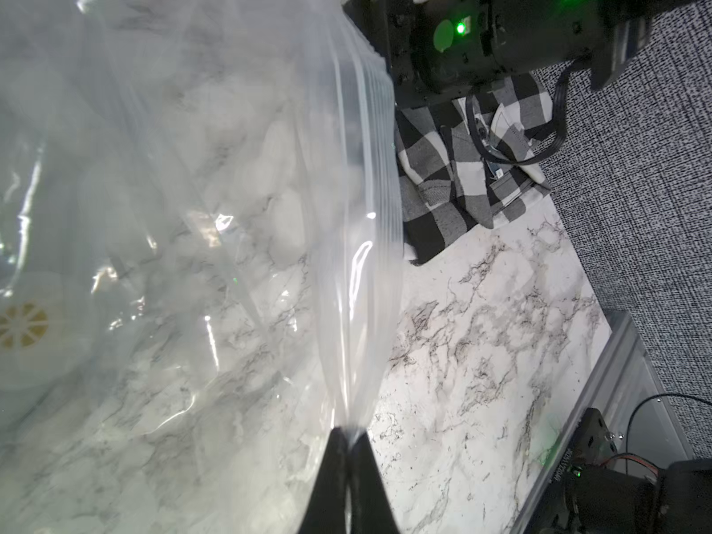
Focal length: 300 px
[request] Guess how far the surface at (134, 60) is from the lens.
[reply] Its depth is about 7.6 in.
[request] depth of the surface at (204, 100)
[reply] Looks like 8.4 in.
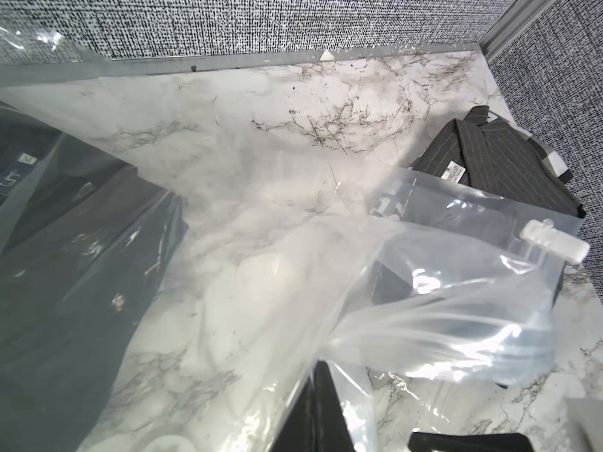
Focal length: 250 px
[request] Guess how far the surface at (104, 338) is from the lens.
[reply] Its depth is about 8.5 in.
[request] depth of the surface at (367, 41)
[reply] Looks like 15.8 in.
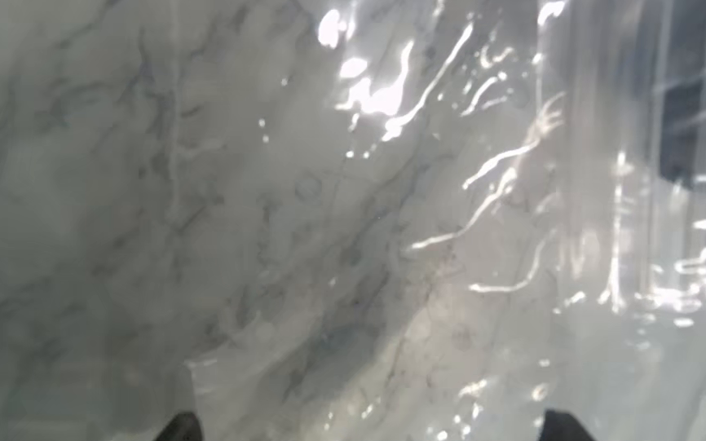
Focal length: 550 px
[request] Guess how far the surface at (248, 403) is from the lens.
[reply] Its depth is about 4.6 in.
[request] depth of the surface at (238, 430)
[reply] Looks like 4.7 in.
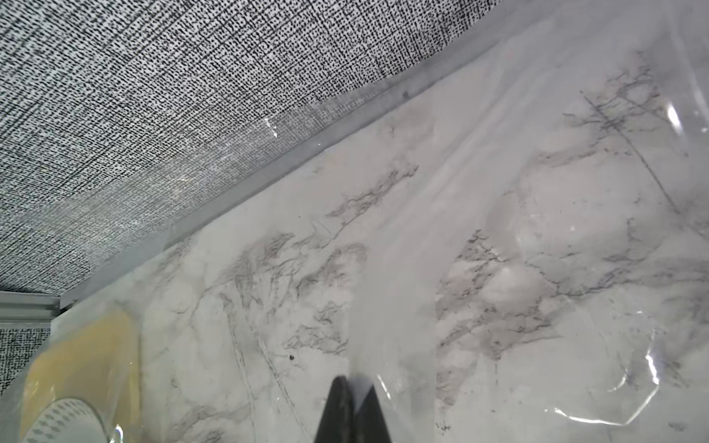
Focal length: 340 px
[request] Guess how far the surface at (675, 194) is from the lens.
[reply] Its depth is about 8.8 in.
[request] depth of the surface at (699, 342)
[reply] Looks like 8.2 in.
